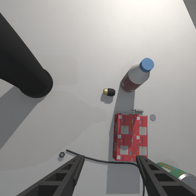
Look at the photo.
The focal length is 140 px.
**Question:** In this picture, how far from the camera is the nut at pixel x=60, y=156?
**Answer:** 15.2 in

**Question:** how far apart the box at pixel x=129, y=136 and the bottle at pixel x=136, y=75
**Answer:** 6.4 in

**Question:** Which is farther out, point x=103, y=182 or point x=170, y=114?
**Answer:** point x=170, y=114

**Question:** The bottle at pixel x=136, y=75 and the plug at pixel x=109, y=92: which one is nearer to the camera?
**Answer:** the bottle

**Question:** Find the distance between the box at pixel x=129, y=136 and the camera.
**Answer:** 14.5 in

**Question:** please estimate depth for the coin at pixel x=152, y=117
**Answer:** 17.2 in

